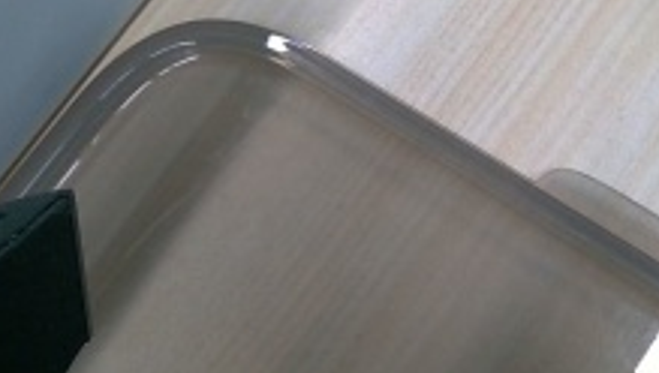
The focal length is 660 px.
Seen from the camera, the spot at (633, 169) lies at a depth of 14.3 centimeters.
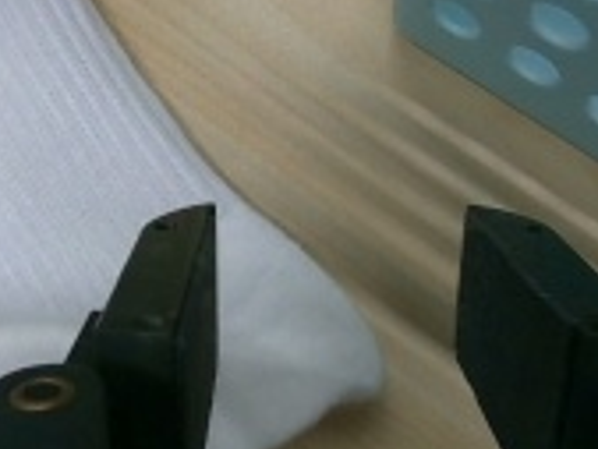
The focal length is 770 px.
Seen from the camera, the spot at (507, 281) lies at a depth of 8.6 centimeters.
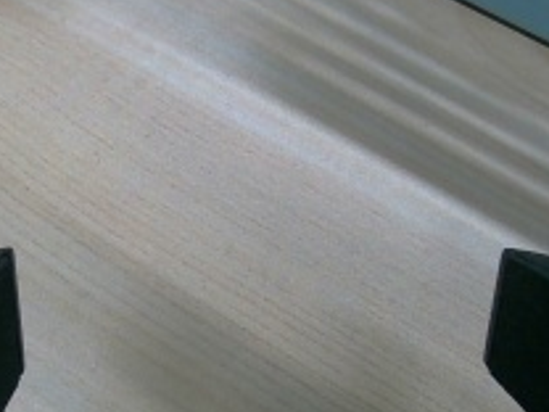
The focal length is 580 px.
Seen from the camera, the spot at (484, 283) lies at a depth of 13.3 centimeters.
